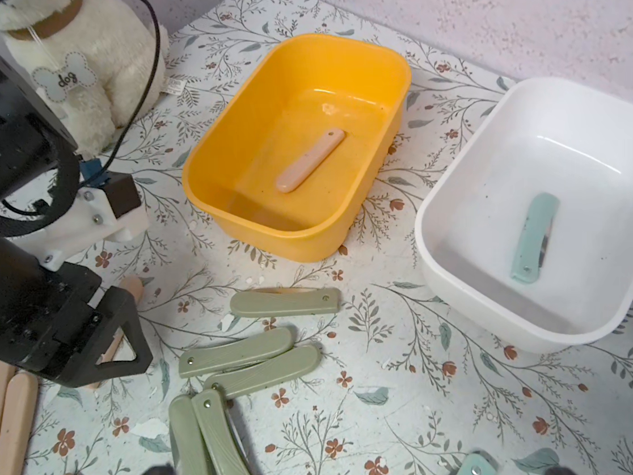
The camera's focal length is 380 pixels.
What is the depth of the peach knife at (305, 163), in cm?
43.6
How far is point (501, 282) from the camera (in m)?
0.35
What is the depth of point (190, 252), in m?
0.39
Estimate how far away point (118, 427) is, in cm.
31.7
